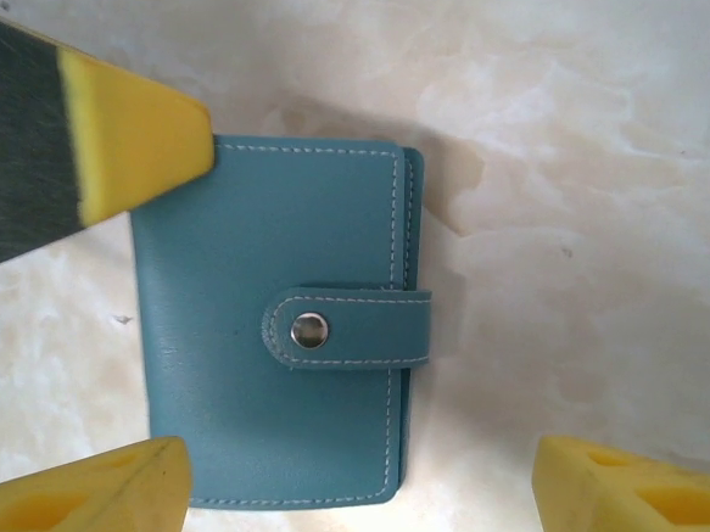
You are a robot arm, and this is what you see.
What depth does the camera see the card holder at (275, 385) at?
13.3 centimetres.
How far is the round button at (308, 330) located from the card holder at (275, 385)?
2.0 centimetres.
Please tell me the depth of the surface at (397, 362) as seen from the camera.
13.0 centimetres.
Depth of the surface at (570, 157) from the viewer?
14.0 centimetres.
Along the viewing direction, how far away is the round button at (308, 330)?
12.7 centimetres.
